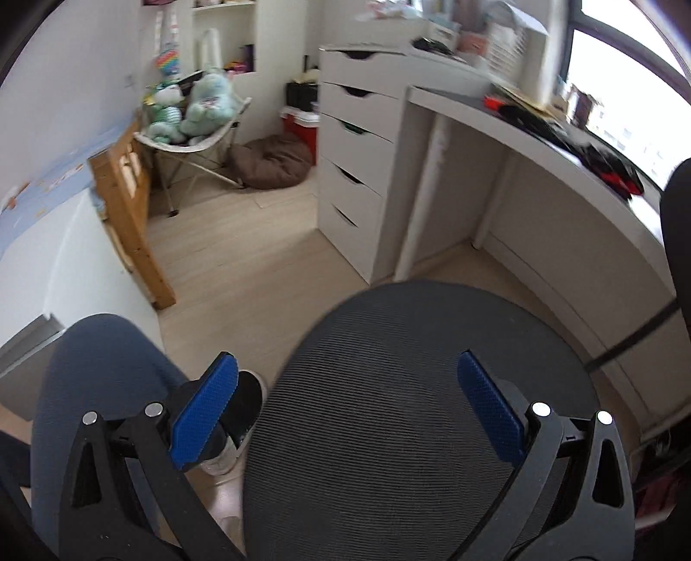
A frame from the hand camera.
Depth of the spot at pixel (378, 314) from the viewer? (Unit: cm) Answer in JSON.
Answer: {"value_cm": 22.6}
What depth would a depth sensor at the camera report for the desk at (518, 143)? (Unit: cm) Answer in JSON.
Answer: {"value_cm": 30.4}
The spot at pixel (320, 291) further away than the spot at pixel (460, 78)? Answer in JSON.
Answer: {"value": true}
